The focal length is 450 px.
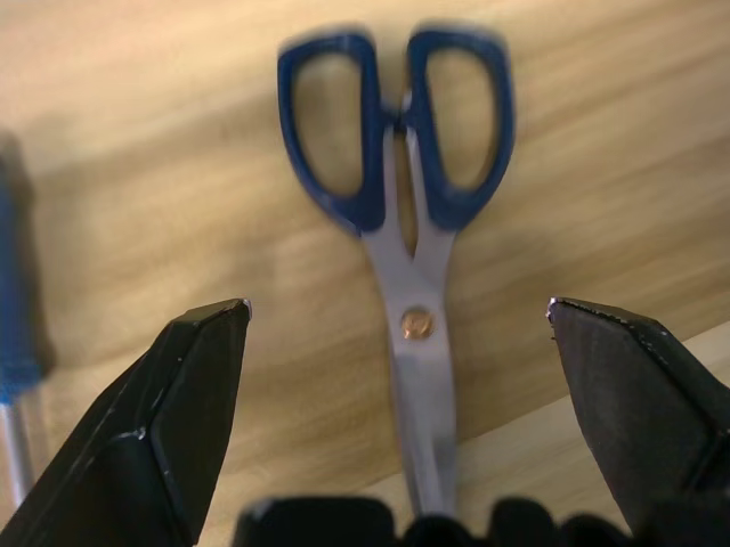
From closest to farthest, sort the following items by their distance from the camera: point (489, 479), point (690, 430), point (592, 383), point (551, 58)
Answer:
point (690, 430)
point (592, 383)
point (489, 479)
point (551, 58)

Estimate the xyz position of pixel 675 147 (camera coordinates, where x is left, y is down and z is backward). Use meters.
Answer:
(-0.106, -0.044, -0.150)

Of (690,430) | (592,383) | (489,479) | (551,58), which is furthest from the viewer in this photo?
(551,58)

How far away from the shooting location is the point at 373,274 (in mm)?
137

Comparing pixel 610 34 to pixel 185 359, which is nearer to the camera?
pixel 185 359

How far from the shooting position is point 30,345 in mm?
135

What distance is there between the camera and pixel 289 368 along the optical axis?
0.430ft

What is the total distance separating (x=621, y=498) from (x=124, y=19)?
0.208 m

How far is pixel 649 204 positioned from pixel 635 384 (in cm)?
9.5

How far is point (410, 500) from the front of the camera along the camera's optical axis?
12.2 centimetres

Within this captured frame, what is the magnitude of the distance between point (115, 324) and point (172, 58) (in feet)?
0.315

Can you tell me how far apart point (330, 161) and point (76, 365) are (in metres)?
0.100

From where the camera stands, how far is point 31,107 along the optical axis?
0.155 meters

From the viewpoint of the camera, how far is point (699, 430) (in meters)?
0.062

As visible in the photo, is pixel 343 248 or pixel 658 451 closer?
pixel 658 451

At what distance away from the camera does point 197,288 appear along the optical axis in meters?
0.138

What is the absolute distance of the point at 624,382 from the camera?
0.253 feet

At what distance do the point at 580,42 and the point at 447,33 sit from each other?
4.9 cm

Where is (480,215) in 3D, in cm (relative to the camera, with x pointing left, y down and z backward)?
(-3.7, -1.9, -14.2)

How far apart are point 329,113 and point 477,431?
0.366 ft

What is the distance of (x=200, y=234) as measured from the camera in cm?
14.3

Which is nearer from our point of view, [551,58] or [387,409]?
[387,409]

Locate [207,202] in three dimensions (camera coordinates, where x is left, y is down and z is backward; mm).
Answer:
(51, -24, -145)
